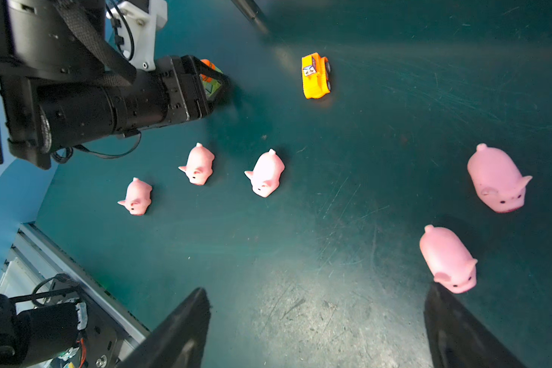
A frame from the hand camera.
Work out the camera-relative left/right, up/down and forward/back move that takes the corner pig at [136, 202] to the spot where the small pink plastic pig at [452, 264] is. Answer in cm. 35.4 centimetres right, 1.4 centimetres down and 17.4 centimetres back
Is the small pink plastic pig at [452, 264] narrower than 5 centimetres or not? yes
